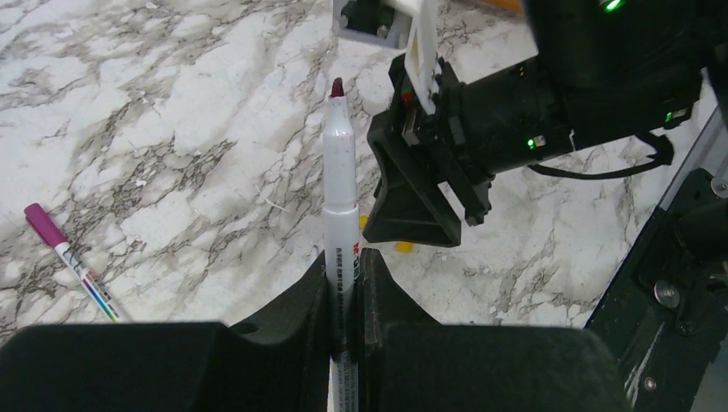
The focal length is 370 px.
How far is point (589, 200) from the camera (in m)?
0.424
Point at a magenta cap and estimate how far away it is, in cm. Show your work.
Position in the image: (41, 223)
Edges: (28, 206), (58, 244)
Apparent size = √((58 − 28)² + (244 − 206)²) = 48 px
Actual size ≈ 4.0 cm
Depth = focal length × actual size / apparent size = 370 × 4.0 / 48 = 30.8 cm
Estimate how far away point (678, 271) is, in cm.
40.6
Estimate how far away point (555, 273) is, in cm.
38.5
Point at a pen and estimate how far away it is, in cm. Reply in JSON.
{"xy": [340, 158], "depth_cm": 9.4}
